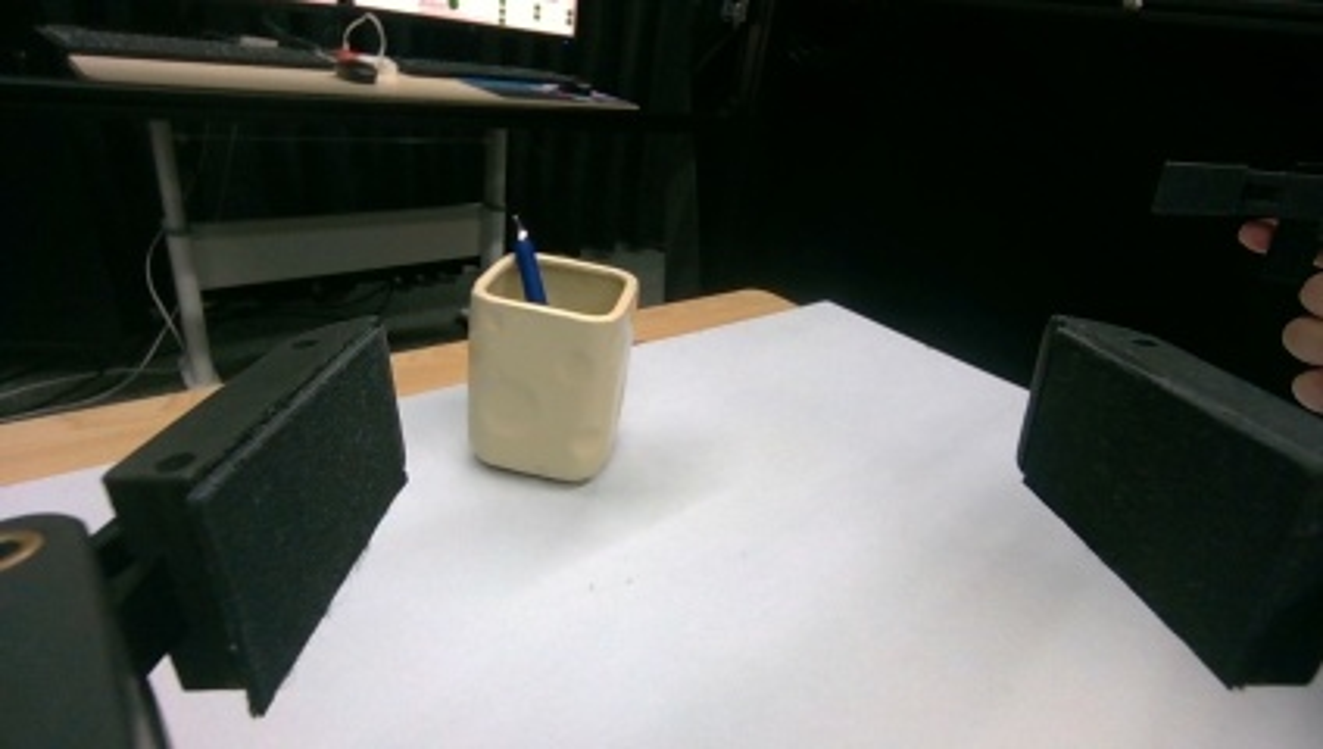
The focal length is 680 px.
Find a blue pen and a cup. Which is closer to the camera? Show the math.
Blue pen: pixel (525, 257), depth ≈ 39.2 cm
Cup: pixel (547, 351), depth ≈ 34.7 cm
Compare the depths: 34.7 < 39.2
Closer to the camera: cup
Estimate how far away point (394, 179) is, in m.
2.062
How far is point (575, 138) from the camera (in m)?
2.485
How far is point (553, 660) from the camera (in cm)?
28.2
